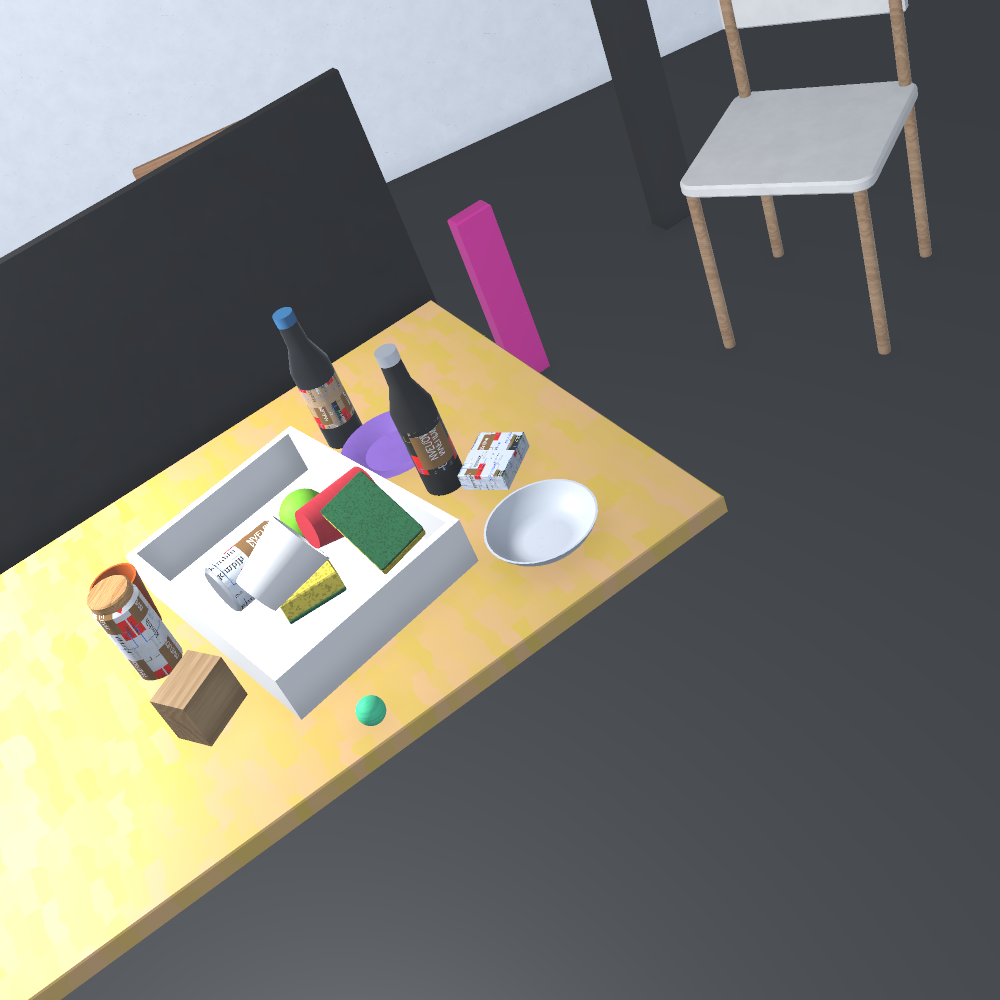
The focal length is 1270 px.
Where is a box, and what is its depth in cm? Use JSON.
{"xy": [493, 461], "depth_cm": 172.2}
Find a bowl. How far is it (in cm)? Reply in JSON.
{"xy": [541, 522], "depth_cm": 163.6}
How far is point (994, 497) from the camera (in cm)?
249.9
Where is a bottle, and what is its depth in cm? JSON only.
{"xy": [419, 425], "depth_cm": 166.8}
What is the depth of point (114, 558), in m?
1.89
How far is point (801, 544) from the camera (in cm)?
257.1
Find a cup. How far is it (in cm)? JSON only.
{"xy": [279, 565], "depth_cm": 157.8}
